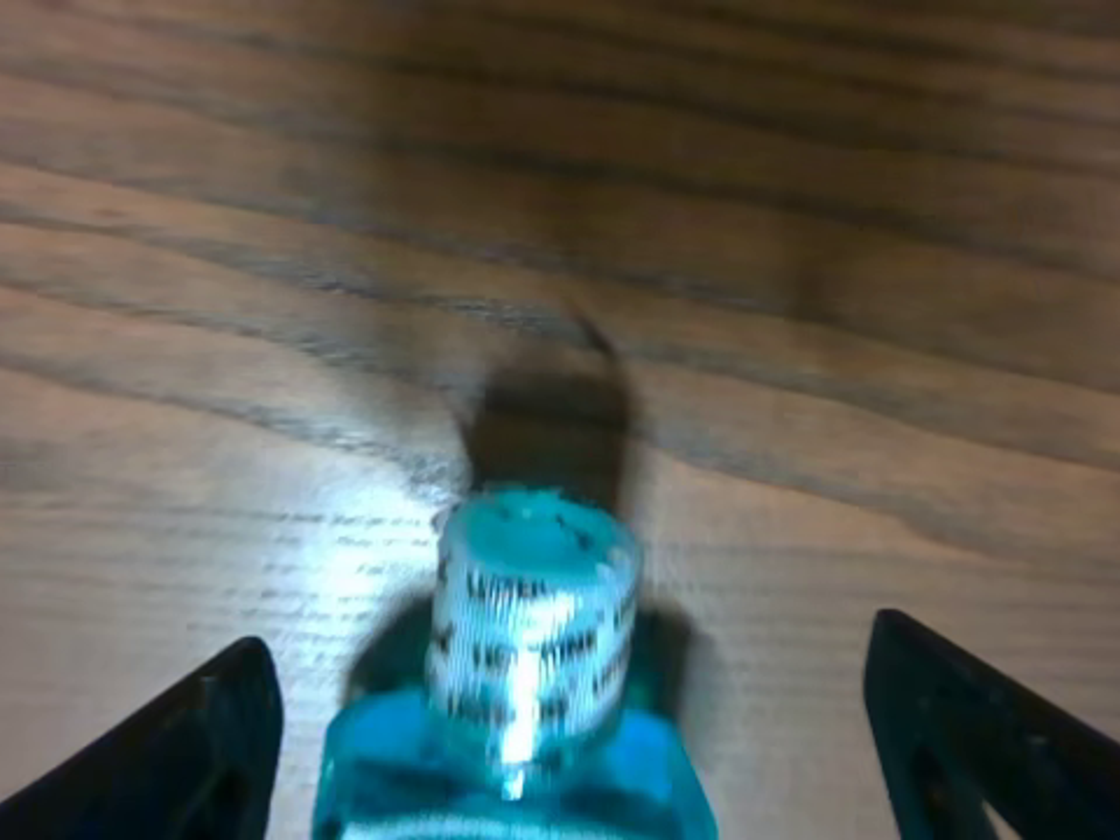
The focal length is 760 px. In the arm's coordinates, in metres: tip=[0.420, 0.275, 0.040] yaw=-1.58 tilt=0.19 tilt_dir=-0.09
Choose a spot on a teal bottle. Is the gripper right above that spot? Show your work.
Teal bottle: at (495, 754)
Going straight down, the gripper lands at: (550, 650)
Error right in the image ≈ -0.008 m
Error up in the image ≈ -0.018 m
Image right, in the arm's axes = (cos(yaw), sin(yaw)) = (cos(-1.58), sin(-1.58)) = (-0.009, -1.000)
Image up, in the arm's axes = (-sin(yaw), cos(yaw)) = (1.000, -0.009)
Move = error right * image right + error up * image up = -0.008 * (-0.009, -1.000) + (-0.018) * (1.000, -0.009) = (-0.018, 0.008) m
Target = tip + move = (0.420, 0.275) + (-0.018, 0.008) = (0.402, 0.283) m
Length of the move = sqrt((-0.018)^2 + 0.008^2) = 0.01970 m
Lined up (within 0.02 m)? 0.01970 < 0.02, so yes
